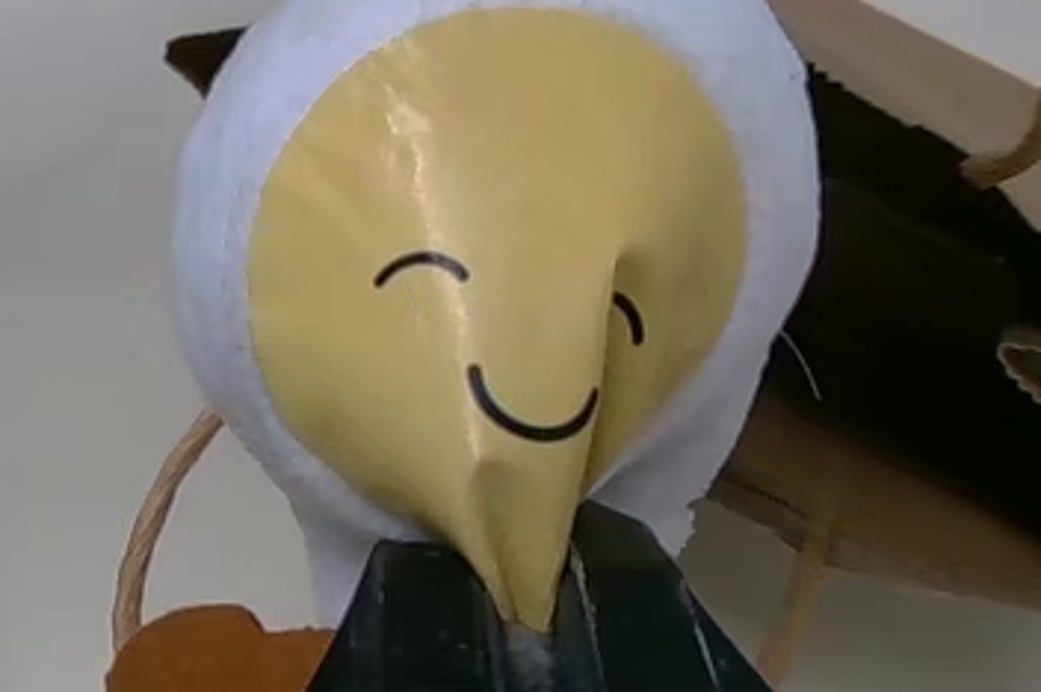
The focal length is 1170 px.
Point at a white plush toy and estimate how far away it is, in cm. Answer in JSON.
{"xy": [498, 235], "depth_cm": 8.2}
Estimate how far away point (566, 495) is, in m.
0.08
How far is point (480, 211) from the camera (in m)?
0.08
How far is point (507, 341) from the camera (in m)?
0.08
